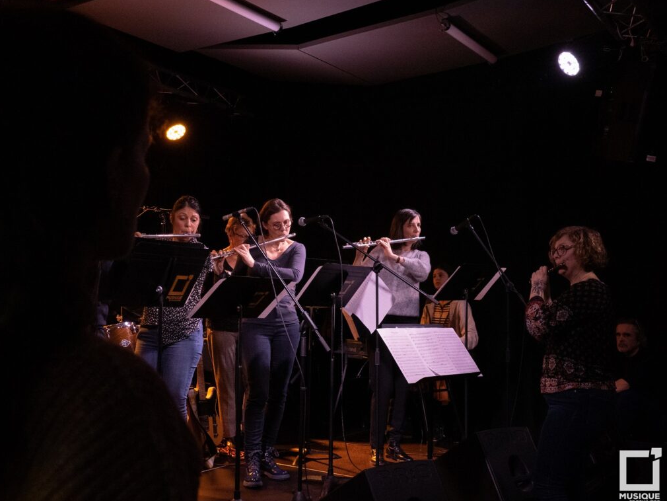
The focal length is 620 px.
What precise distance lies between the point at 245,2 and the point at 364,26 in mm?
1108

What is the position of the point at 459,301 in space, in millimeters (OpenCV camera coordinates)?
(1266, 515, 6195)

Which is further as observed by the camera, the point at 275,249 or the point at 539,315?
the point at 275,249

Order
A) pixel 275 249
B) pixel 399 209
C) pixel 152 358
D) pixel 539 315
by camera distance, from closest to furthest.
pixel 539 315 → pixel 152 358 → pixel 275 249 → pixel 399 209

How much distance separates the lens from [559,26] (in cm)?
522

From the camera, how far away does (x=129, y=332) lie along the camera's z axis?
4.40m

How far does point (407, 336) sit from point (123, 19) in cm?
351

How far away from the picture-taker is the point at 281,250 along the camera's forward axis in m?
4.31

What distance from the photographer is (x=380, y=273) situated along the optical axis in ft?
15.9

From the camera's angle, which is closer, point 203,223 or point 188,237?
point 188,237

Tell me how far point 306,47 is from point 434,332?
323 cm

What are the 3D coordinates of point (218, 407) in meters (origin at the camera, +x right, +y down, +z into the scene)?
(-0.95, 1.29, 5.05)

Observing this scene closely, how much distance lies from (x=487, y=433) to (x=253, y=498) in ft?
4.93

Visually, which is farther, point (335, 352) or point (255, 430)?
point (335, 352)

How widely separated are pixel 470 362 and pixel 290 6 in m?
3.08

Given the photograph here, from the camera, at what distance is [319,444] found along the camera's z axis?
5685mm

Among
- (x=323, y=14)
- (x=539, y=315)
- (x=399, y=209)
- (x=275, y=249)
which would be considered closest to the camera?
(x=539, y=315)

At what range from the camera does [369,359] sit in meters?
4.78

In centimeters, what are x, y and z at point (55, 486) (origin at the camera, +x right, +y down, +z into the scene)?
(-21, 18, 47)

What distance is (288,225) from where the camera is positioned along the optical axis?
432 cm

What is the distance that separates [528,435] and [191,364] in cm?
204

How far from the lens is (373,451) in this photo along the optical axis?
15.0 feet

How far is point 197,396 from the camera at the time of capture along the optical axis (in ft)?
16.1
